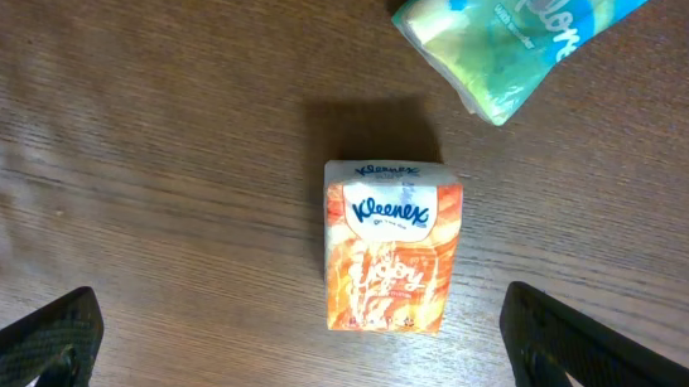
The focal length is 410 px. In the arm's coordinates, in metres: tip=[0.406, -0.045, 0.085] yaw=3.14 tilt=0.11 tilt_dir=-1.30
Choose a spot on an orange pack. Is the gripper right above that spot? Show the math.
Orange pack: pixel (394, 199)
Spot straight below the gripper: (309, 166)
Gap right in the picture ≈ 0.032 m
Gap up in the picture ≈ -0.002 m
Picture right, in the arm's axes = (cos(yaw), sin(yaw)) = (cos(3.14), sin(3.14)) = (-1.000, 0.002)
Picture up, in the arm's axes = (-sin(yaw), cos(yaw)) = (-0.002, -1.000)
Move = gap right × picture right + gap up × picture up = 0.032 × (-1.000, 0.002) + (-0.002) × (-0.002, -1.000) = (-0.032, 0.002) m
Target = tip + move = (0.406, -0.045) + (-0.032, 0.002) = (0.374, -0.043) m
Distance to move = √((-0.032)² + 0.002²) = 0.032 m
Lined up (within 0.02 m)? 0.032 ≥ 0.02, so no
